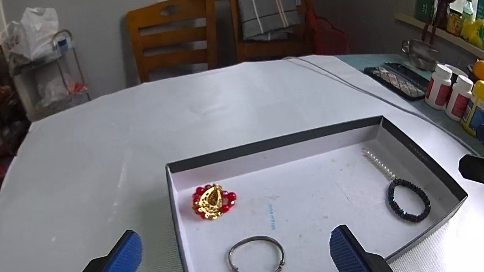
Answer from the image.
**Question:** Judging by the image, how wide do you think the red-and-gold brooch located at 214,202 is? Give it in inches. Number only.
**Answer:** 1.7

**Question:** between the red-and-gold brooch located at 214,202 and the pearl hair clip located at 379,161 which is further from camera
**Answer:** pearl hair clip

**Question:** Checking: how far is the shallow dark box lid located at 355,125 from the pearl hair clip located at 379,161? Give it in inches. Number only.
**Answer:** 2.3

